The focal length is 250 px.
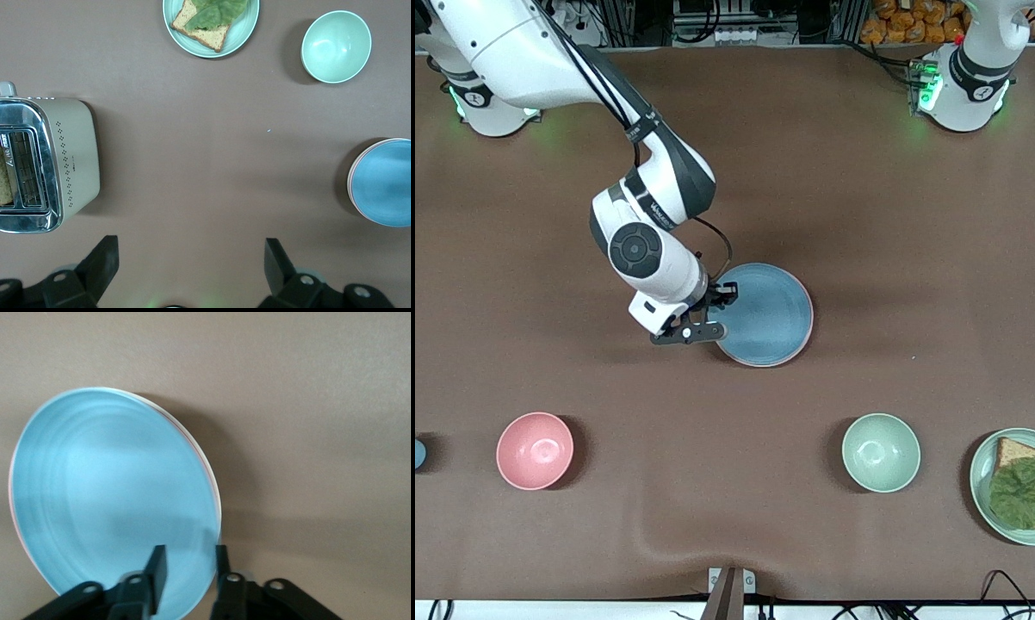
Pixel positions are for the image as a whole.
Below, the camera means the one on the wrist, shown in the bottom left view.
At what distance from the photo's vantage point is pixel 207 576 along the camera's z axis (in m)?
0.190

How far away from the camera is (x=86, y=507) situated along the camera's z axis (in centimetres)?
23.4

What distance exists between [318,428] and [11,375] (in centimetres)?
27.7

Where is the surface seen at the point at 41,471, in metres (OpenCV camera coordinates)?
(-0.146, 0.004, 0.217)

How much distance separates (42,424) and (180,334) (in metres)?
0.129

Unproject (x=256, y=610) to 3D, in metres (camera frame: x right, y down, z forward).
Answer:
(0.021, 0.061, 0.105)

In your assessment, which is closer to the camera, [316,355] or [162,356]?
[316,355]

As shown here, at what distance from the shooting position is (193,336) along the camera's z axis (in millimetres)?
189

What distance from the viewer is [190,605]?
187 millimetres

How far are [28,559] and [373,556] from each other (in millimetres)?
352

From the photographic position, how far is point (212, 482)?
0.621 feet

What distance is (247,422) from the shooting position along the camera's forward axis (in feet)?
0.639

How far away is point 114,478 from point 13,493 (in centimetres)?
8.2

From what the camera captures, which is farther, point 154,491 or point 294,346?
point 154,491

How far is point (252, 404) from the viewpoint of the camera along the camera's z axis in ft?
0.627

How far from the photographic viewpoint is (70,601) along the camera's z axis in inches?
3.95

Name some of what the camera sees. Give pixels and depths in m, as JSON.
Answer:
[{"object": "beige plate", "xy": [216, 494], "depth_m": 0.192}]
